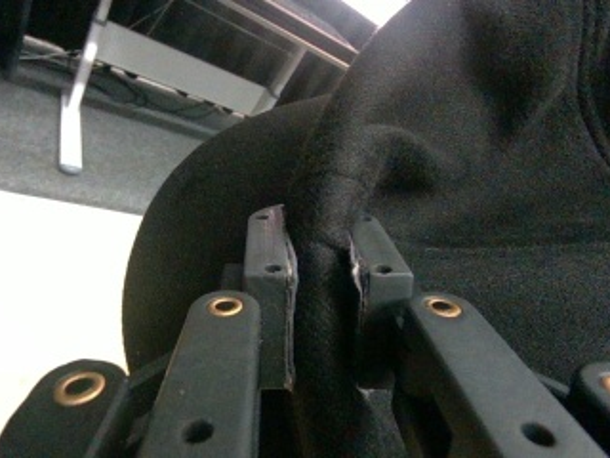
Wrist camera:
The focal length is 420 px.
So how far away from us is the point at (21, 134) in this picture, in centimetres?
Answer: 130.1
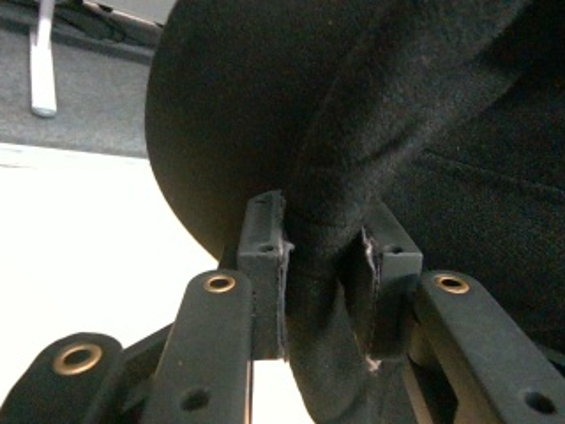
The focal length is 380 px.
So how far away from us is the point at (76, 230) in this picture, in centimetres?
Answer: 37.2
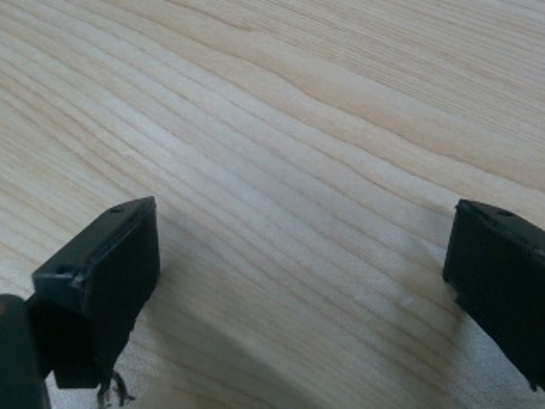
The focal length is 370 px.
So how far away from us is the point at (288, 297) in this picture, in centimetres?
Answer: 11.8
